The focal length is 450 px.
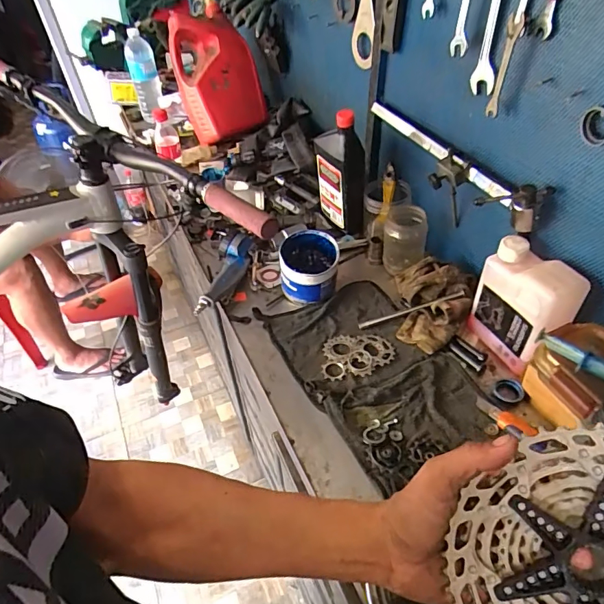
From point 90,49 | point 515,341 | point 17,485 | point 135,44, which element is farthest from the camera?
point 90,49

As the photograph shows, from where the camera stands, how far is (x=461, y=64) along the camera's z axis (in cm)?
62.3

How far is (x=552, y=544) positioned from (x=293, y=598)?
3.564ft

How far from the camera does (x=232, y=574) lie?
349 mm

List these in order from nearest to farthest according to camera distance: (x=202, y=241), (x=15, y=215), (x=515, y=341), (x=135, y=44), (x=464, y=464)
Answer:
1. (x=464, y=464)
2. (x=515, y=341)
3. (x=15, y=215)
4. (x=202, y=241)
5. (x=135, y=44)

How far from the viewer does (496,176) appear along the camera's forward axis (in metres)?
0.642

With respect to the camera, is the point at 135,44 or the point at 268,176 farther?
the point at 135,44

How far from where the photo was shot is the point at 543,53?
1.730ft

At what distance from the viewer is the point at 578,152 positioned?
0.515 m

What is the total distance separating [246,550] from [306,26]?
1019 millimetres

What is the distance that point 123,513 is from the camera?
343mm

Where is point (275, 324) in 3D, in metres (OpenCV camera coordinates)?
(-0.045, 0.039, 0.759)

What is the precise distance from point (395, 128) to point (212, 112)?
603mm

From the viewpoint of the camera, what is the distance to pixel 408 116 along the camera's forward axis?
2.518 feet

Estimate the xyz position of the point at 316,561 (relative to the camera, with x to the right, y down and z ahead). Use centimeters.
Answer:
(1.1, 19.6, 33.7)

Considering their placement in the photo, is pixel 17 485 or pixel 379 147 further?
pixel 379 147

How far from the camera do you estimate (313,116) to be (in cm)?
109.8

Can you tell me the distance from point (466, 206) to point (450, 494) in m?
0.538

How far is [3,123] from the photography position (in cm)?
118.5

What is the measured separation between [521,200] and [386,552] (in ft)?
1.490

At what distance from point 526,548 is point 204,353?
1.542m

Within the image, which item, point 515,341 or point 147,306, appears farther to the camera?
point 147,306

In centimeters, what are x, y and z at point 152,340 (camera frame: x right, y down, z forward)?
(-33.0, 8.5, 98.2)
